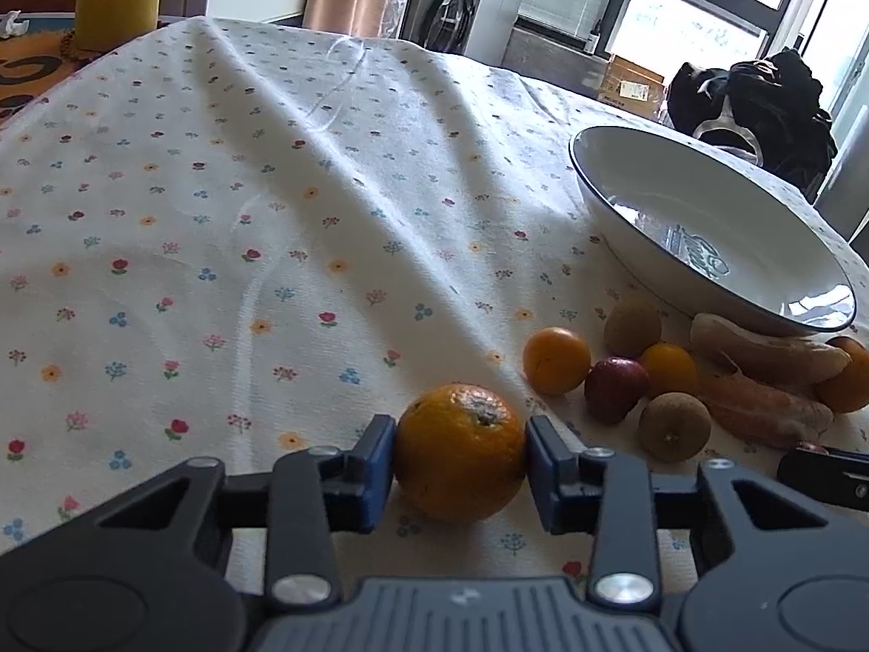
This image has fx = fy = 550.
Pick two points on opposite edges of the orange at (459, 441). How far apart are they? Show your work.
Real size ≈ 3.6 cm
Edges: (459, 383), (459, 524)
Apparent size = 524 - 383 = 141 px
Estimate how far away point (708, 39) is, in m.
2.452
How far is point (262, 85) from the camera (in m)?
0.328
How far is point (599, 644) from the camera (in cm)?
4.9
